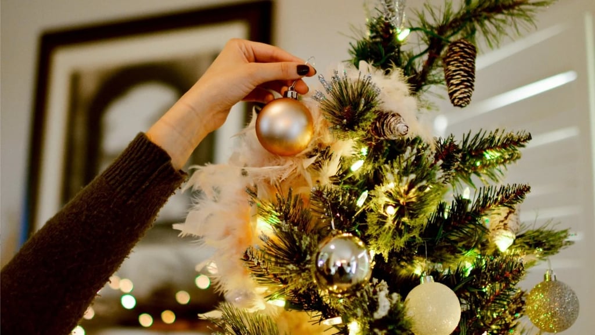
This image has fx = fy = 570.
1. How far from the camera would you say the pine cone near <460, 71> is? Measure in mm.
674 millimetres or so.
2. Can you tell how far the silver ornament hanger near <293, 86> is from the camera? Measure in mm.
Depth: 658 millimetres.
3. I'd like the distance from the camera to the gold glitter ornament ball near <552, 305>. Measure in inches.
About 25.6 inches.
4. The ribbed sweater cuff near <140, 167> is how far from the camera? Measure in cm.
Close to 57.5 centimetres.
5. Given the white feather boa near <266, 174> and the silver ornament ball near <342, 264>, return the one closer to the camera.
That would be the silver ornament ball.
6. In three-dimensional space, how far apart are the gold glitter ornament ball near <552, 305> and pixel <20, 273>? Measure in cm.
About 56.3 centimetres.
